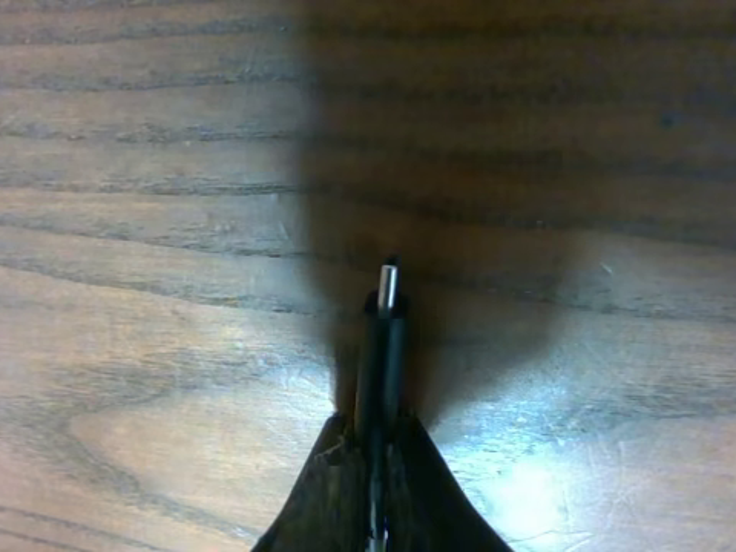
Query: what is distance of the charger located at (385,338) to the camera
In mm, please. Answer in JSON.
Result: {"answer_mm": 81}
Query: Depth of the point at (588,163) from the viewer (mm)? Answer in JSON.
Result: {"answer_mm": 64}
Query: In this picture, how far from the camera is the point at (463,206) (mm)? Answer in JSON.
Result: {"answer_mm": 70}
